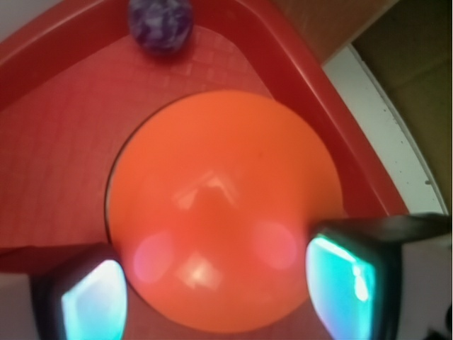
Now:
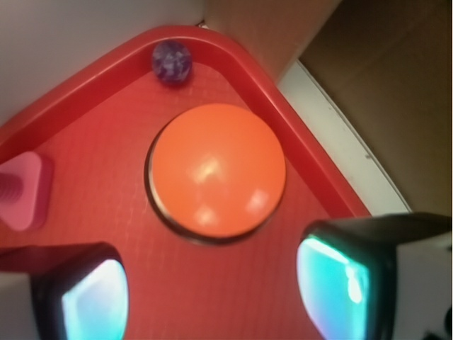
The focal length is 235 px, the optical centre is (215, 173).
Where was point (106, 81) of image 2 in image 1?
[56, 45]
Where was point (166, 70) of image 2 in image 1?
[150, 29]
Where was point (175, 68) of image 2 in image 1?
[166, 27]
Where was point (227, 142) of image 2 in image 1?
[248, 163]
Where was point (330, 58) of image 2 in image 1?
[396, 38]
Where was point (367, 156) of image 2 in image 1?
[426, 182]
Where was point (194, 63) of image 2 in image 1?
[196, 26]
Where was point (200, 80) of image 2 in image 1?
[205, 53]
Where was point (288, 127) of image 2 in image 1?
[338, 136]
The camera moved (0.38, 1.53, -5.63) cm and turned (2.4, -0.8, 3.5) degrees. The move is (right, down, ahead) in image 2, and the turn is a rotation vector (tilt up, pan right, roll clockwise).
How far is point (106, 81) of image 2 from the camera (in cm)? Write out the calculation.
In image 1: (56, 45)
Lens distortion: too large to triangulate
Depth by eye ≈ 14.9 cm
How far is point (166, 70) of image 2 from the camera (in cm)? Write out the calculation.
In image 1: (150, 29)
Lens distortion: too large to triangulate
Depth by eye ≈ 14.5 cm
